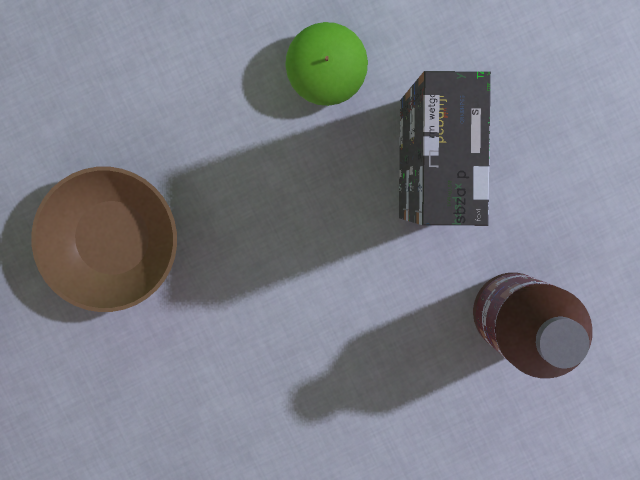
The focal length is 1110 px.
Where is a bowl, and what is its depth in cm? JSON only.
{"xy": [104, 239], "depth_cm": 84.6}
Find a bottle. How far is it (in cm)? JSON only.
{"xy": [533, 324], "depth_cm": 69.5}
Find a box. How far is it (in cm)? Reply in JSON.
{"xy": [445, 149], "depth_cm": 64.9}
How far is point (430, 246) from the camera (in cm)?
85.0
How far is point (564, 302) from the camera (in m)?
0.708
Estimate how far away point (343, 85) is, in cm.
79.6
